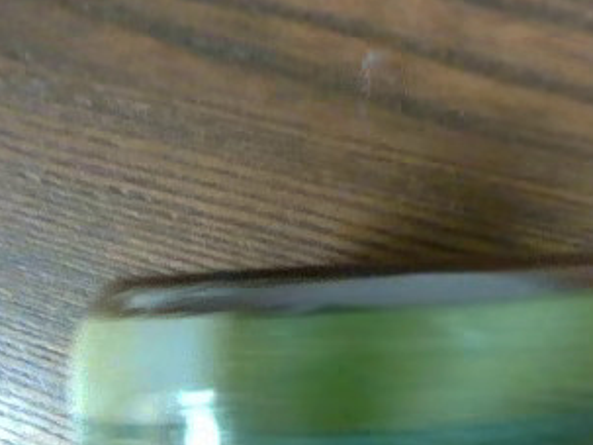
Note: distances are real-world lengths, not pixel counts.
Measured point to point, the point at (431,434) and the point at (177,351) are 3.1 centimetres apart.
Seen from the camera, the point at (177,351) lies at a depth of 7.5 centimetres.
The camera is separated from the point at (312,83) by 11.7 centimetres.
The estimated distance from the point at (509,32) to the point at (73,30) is 8.4 centimetres.
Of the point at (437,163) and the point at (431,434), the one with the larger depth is the point at (437,163).
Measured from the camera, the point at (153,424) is 7.2 centimetres away.
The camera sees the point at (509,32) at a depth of 10.8 centimetres.
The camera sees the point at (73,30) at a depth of 13.1 centimetres.
